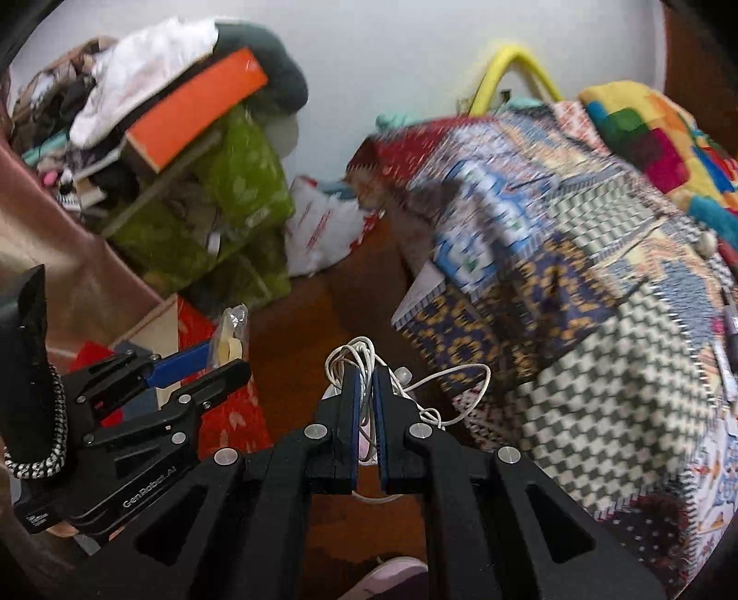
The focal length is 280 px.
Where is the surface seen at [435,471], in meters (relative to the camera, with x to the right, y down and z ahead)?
(0.019, 0.043, 0.063)

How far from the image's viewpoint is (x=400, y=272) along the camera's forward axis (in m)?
0.87

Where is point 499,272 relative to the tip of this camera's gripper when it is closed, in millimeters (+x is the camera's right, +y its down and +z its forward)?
(149, -72, 149)

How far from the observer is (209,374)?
0.465ft

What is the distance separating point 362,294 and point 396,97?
755 millimetres

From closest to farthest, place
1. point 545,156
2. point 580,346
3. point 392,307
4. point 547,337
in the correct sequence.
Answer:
point 580,346
point 547,337
point 545,156
point 392,307

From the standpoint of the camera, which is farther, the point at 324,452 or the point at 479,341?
the point at 479,341

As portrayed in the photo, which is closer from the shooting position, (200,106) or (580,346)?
(580,346)

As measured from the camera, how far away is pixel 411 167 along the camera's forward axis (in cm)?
37.6

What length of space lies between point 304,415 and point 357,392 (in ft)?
2.23

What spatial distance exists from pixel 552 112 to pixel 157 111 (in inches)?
30.26

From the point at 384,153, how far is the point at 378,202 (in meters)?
0.16

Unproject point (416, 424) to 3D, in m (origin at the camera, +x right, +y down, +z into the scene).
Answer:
(0.018, 0.037, 0.082)

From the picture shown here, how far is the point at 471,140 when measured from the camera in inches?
12.01

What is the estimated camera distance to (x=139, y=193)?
40.4 cm

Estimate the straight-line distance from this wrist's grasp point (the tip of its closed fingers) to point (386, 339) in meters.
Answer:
0.64

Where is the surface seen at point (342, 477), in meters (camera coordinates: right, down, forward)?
(-0.005, 0.045, 0.065)

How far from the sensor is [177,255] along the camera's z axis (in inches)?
22.18

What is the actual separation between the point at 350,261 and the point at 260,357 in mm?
426

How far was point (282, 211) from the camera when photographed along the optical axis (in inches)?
23.70

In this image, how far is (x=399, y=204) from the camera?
1.367ft

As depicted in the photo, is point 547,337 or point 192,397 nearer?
point 192,397

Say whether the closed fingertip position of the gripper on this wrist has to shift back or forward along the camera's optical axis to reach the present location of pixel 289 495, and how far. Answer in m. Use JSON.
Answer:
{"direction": "back", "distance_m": 0.076}

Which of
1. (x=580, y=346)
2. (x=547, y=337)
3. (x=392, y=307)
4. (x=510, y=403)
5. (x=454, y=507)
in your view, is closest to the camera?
(x=454, y=507)

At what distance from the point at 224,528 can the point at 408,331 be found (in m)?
0.34

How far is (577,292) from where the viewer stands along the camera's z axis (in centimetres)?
22.5

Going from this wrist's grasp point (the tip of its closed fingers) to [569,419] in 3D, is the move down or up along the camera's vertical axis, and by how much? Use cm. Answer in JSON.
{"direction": "down", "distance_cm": 7.7}
